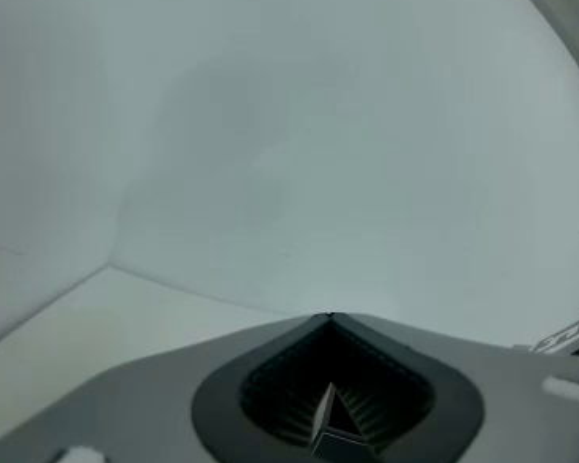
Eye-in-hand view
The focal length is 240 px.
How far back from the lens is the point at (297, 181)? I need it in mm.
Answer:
561 millimeters
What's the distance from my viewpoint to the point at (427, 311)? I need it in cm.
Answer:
67.8 centimeters
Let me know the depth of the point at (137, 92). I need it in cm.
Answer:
47.9 centimeters
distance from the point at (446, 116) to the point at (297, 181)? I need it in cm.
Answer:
50.5 centimeters
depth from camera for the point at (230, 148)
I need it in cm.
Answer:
53.1 centimeters
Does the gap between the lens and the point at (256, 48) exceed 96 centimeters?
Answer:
no
